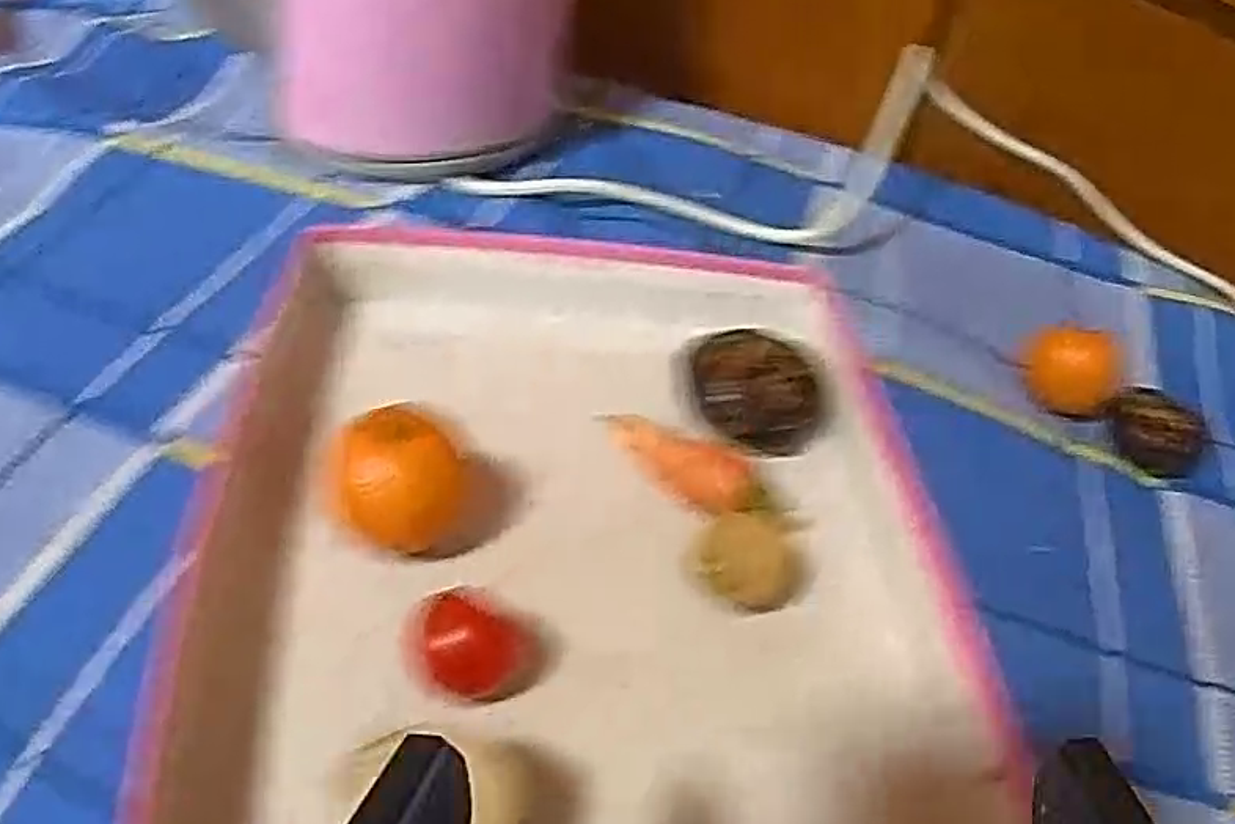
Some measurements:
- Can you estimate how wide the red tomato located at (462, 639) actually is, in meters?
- I'd estimate 0.027m.
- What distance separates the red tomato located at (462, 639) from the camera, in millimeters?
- Maybe 210mm.
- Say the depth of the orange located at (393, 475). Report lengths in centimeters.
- Looks like 22.9cm.
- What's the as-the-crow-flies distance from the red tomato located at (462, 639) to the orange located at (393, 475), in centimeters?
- Just about 4.8cm.
